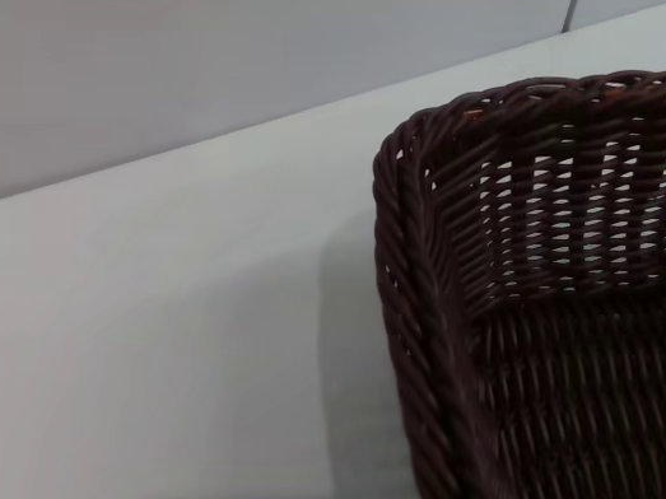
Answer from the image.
Work out how far the table at column 159, row 369 is from the camera's viewpoint. Give it in m.
Answer:
Roughly 0.324m.
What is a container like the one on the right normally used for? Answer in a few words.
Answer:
Holding or storing things
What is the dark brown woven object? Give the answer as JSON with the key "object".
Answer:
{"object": "basket"}
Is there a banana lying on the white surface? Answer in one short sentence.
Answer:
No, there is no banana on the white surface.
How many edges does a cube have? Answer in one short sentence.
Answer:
A cube has twelve edges.
